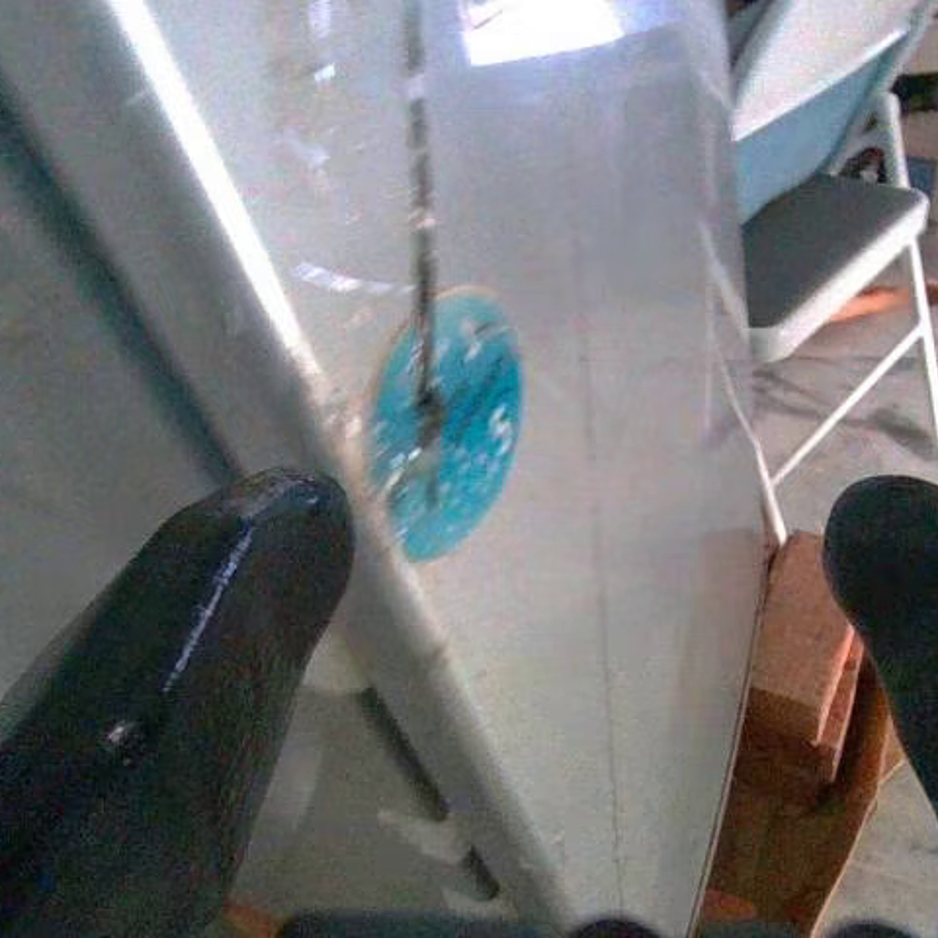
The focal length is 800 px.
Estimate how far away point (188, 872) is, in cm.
6.5
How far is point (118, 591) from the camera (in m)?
0.068
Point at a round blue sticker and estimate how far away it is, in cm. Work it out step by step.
Position in the image: (440, 493)
Opposite edges: (445, 296), (445, 552)
Apparent size = 552 - 296 = 256 px
Actual size ≈ 7.2 cm
Distance from the camera = focal length · actual size / apparent size = 800 · 7.2 / 256 = 22.5 cm
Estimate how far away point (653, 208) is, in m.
0.365
